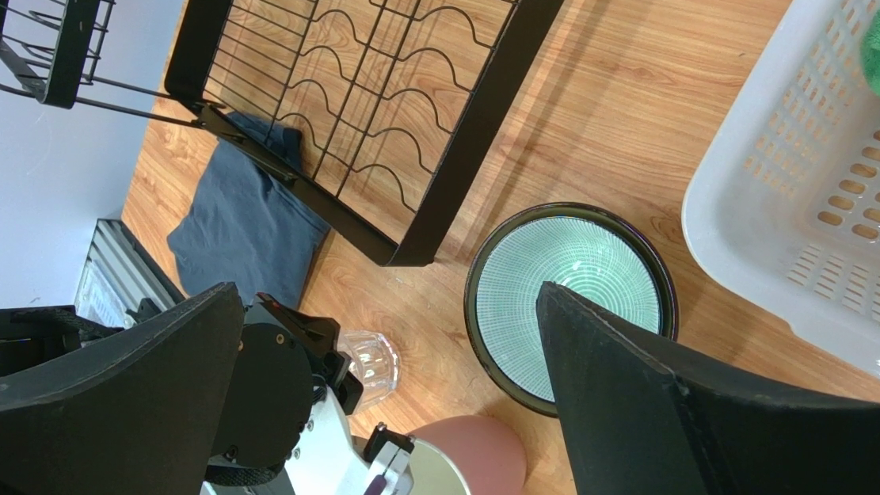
Operator: How far ahead of the fingertips, along the approach axis, is the bowl at pixel (522,290)?
Robot: 10.4 centimetres in the pointing direction.
Operator: How far apart sideways are the gripper tips and the bowl at pixel (522,290), and in what direction?
Robot: 8.8 centimetres to the right, more or less.
